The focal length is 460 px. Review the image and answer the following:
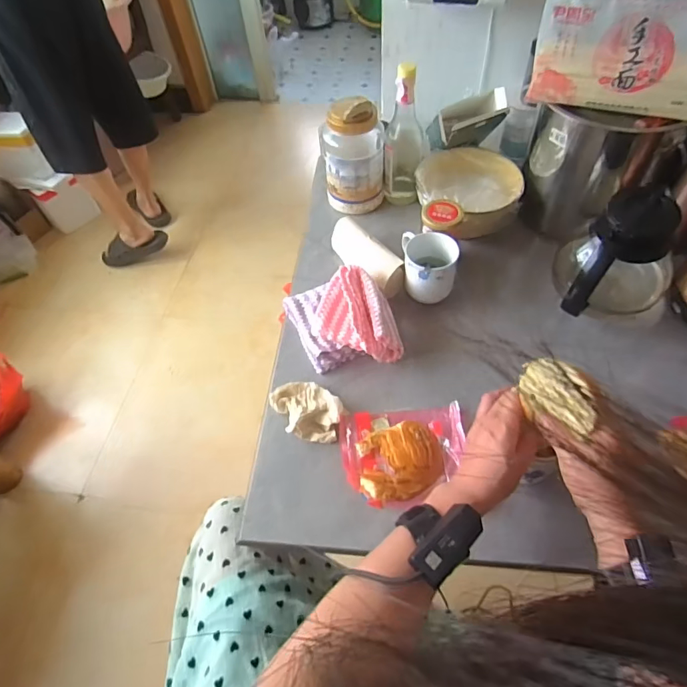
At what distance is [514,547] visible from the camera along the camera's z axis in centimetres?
54.6

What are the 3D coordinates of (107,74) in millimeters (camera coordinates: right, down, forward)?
(-666, -761, 1273)

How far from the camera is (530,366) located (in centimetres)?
48.2

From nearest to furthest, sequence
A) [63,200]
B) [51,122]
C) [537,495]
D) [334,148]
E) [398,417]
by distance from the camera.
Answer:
1. [537,495]
2. [398,417]
3. [334,148]
4. [51,122]
5. [63,200]

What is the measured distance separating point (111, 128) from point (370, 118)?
100.3cm

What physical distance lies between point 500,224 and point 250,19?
1.681 metres

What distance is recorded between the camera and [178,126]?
2.040 m

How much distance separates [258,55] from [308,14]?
2.215 ft

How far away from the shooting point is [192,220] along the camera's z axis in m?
1.713

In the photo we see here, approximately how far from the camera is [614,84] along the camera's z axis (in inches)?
22.79

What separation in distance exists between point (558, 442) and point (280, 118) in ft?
6.514

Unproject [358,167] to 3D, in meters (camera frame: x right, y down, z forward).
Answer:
(0.025, -0.303, 0.780)

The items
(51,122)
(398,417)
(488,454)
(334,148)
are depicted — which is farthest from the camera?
(51,122)

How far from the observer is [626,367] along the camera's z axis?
0.672 m

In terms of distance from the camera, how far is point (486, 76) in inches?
33.00

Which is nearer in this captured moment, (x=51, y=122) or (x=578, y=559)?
(x=578, y=559)

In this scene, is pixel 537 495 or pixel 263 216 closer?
pixel 537 495

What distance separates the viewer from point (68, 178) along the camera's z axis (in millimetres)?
1587

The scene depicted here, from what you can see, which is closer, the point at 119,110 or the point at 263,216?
the point at 119,110

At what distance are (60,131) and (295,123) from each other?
993 millimetres

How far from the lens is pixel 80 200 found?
5.454ft

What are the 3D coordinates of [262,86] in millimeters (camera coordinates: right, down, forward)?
(-376, -1188, 2083)

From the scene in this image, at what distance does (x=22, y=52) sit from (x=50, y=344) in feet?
2.903
